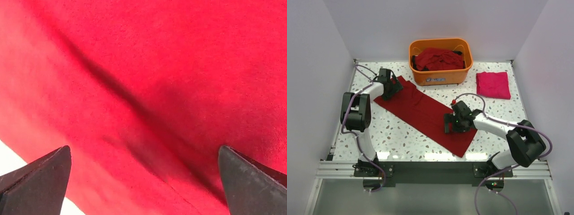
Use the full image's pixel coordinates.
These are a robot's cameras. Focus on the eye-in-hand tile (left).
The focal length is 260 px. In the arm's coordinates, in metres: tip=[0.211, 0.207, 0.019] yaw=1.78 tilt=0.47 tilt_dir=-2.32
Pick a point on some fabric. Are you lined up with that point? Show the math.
Fabric: pixel (193, 39)
Going straight down, the gripper lands at: (150, 140)
Gap right in the image ≈ 0.023 m
Gap up in the image ≈ 0.063 m
Image right, in the arm's axes = (cos(yaw), sin(yaw)) = (cos(1.78), sin(1.78)) = (-0.208, 0.978)
Image up, in the arm's axes = (-sin(yaw), cos(yaw)) = (-0.978, -0.208)
Move = gap right × image right + gap up × image up = 0.023 × (-0.208, 0.978) + 0.063 × (-0.978, -0.208) = (-0.066, 0.009) m
New position = tip + move = (0.211, 0.207) + (-0.066, 0.009) = (0.145, 0.216) m
Distance to move = √((-0.066)² + 0.009²) = 0.067 m
Lined up (within 0.02 m)? 0.067 ≥ 0.02, so no
